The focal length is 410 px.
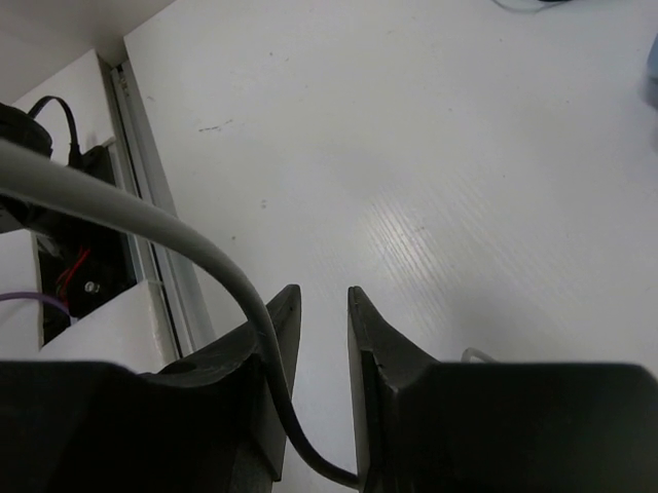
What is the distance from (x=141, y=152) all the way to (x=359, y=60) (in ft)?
0.873

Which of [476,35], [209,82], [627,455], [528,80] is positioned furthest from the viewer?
[209,82]

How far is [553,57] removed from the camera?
1.068 ft

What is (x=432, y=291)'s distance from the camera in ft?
0.927

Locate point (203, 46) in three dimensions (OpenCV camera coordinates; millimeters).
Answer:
(-164, -240, 487)

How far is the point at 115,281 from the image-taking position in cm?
37.4

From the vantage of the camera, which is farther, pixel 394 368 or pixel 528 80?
pixel 528 80

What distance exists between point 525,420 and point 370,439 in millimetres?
40

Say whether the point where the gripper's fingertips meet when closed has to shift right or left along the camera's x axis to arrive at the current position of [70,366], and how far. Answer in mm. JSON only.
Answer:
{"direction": "left", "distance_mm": 17}

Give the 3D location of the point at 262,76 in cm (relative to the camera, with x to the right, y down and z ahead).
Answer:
(-8.1, -17.9, 43.0)

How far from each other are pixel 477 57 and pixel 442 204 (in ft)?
0.483

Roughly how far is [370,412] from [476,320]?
219mm

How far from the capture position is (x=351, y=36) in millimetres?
411

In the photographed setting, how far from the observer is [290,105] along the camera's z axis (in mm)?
400

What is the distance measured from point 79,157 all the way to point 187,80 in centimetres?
15.0

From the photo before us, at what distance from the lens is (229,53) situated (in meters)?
0.465

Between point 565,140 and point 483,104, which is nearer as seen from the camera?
point 565,140

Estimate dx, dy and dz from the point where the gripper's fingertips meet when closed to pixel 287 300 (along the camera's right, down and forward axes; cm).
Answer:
(-1.0, -0.1, -2.4)

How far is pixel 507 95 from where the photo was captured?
0.325 metres

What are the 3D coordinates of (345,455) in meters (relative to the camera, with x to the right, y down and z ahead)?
(0.005, 0.137, 0.259)

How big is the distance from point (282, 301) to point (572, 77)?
12.32 inches

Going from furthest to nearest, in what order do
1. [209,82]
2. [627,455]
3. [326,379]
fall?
1. [209,82]
2. [326,379]
3. [627,455]

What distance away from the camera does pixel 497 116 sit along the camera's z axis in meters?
0.321

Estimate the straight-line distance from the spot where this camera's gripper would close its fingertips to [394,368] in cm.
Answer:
7.6

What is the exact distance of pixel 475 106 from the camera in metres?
0.331

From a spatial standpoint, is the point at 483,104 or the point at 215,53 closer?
the point at 483,104

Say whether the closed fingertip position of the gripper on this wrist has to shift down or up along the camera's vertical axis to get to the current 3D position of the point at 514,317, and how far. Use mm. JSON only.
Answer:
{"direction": "down", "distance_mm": 29}
